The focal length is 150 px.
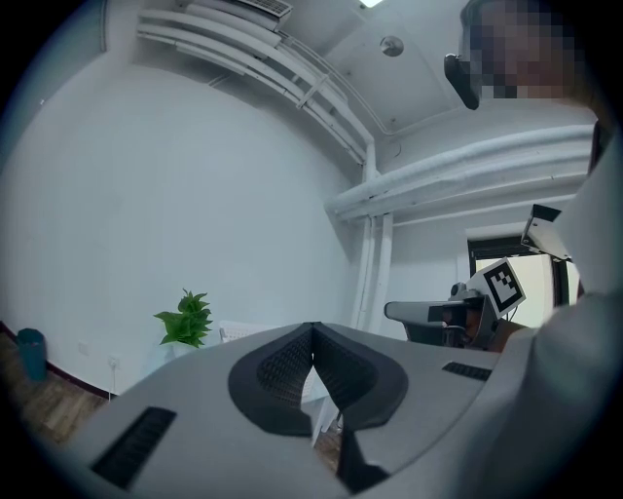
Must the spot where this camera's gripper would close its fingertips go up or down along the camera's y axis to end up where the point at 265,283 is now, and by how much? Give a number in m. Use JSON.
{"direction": "down", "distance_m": 0.179}

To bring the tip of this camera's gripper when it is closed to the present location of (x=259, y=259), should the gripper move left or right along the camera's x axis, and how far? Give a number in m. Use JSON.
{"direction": "left", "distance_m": 0.365}

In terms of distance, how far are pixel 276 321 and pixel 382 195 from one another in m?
1.342

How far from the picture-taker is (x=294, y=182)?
124.0 cm

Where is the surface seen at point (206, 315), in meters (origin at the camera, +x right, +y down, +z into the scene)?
(-0.467, 0.293, 0.552)

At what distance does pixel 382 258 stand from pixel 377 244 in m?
0.169

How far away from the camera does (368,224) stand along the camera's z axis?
4.436ft

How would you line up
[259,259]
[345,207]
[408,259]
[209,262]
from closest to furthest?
[209,262], [259,259], [408,259], [345,207]

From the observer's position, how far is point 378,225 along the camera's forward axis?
1300 millimetres

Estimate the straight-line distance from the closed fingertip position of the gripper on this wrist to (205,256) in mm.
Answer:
928

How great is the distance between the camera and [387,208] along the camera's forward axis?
113.9 cm

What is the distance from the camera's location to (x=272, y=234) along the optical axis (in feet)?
3.520

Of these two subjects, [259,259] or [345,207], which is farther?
[345,207]

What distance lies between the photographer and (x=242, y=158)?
0.954m

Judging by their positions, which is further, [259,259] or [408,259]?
[408,259]

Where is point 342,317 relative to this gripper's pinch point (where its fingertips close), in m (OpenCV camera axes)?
(0.338, 0.672, 1.386)

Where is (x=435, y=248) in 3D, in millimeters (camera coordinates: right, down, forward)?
(1029, -21, 991)

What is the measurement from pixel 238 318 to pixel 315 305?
67.1 cm

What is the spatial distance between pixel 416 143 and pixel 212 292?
2323 mm

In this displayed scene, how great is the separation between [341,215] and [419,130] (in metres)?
1.456

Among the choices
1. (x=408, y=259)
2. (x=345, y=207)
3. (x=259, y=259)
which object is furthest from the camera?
(x=345, y=207)

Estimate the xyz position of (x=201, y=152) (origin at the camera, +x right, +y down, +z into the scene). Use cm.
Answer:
(-75.5, -67.9, 76.1)

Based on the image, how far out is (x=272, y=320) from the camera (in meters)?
1.006

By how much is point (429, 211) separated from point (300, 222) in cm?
117.9

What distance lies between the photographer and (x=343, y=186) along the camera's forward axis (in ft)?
5.531

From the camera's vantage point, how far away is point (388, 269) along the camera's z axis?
109.7cm
